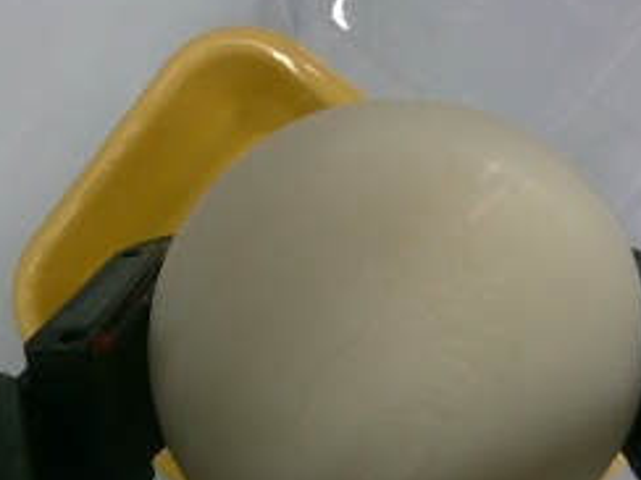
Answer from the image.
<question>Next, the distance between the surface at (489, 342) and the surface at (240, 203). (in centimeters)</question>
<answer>3.5 cm.</answer>
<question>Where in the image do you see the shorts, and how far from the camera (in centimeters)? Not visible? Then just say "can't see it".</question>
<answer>can't see it</answer>
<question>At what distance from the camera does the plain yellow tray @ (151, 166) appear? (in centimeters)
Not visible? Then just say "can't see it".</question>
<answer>14.1 cm.</answer>
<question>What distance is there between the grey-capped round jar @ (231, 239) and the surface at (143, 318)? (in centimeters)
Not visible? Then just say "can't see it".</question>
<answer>can't see it</answer>
